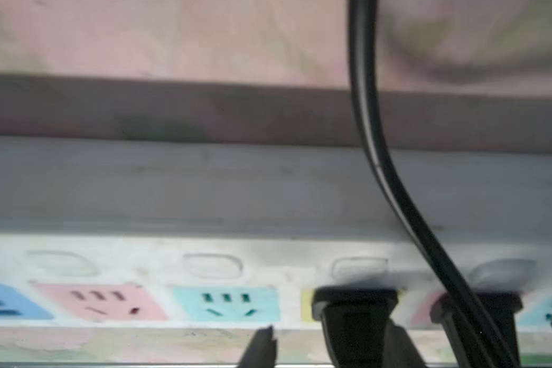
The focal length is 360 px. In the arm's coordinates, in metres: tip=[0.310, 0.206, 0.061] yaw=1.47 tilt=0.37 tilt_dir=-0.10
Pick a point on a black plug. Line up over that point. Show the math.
Black plug: at (353, 311)
Going straight down, the gripper lands at: (322, 280)
Gap right in the picture ≈ 0.010 m
Gap up in the picture ≈ -0.011 m
Picture right, in the arm's axes = (cos(yaw), sin(yaw)) = (cos(1.47), sin(1.47)) = (0.101, 0.995)
Picture up, in the arm's axes = (-sin(yaw), cos(yaw)) = (-0.995, 0.101)
Move = gap right × picture right + gap up × picture up = 0.010 × (0.101, 0.995) + (-0.011) × (-0.995, 0.101) = (0.012, 0.009) m
Goal = tip + move = (0.310, 0.206) + (0.012, 0.009) = (0.322, 0.215) m
Length of the move = √(0.012² + 0.009²) = 0.015 m
Lined up before moving (within 0.02 m)? 0.015 < 0.02, so yes
